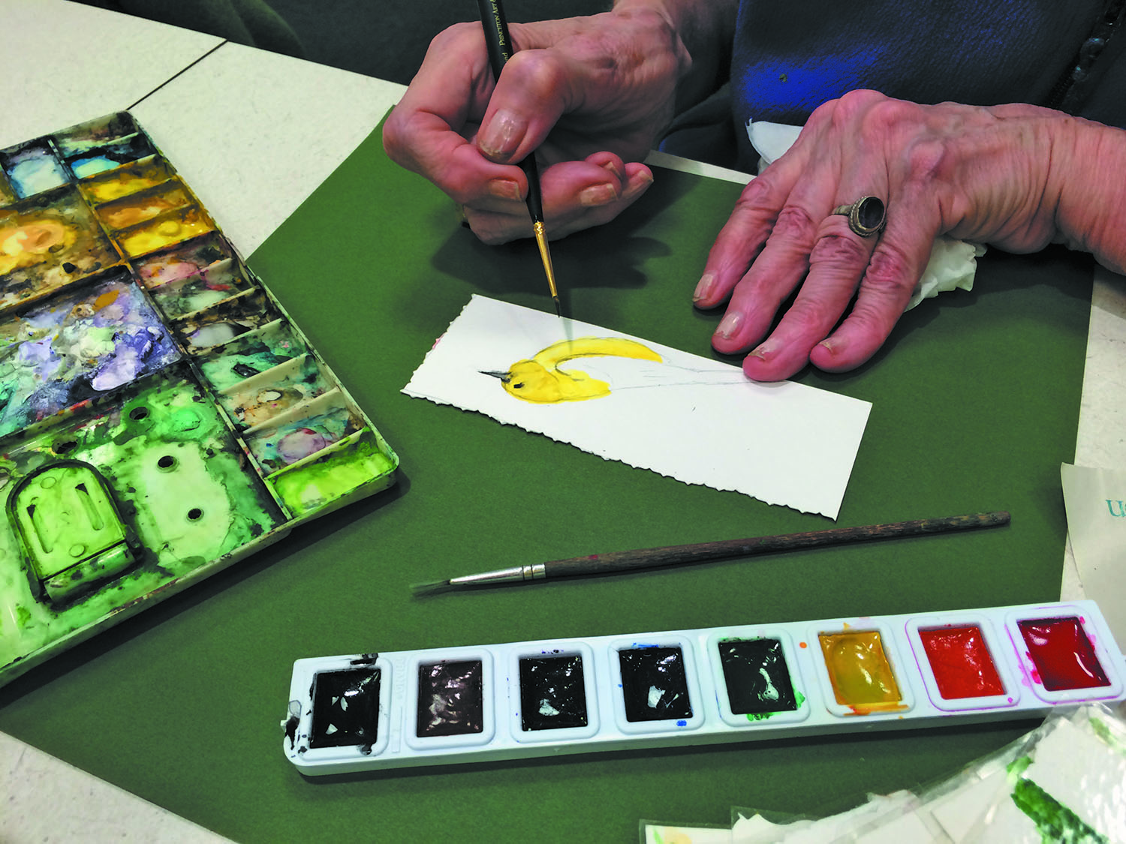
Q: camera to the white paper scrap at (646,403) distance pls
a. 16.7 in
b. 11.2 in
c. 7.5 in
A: b. 11.2 in
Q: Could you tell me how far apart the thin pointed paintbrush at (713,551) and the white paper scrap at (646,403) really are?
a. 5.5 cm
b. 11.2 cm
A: a. 5.5 cm
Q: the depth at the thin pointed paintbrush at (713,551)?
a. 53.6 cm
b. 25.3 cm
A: b. 25.3 cm
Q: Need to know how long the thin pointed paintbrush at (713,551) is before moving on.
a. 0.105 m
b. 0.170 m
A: b. 0.170 m
